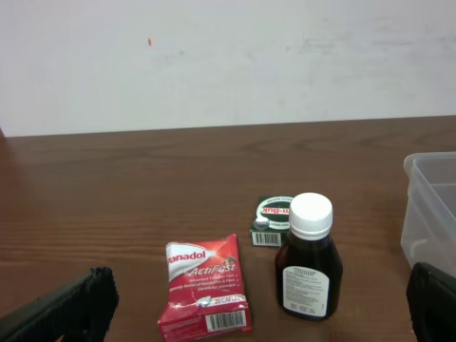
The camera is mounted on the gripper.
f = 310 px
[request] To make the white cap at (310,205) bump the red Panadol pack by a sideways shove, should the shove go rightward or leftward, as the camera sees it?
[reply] leftward
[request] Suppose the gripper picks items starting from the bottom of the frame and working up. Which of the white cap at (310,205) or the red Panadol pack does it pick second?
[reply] the white cap
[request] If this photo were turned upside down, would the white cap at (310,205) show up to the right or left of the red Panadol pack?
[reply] left
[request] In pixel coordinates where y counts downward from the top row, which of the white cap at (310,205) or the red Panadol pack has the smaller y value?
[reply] the white cap
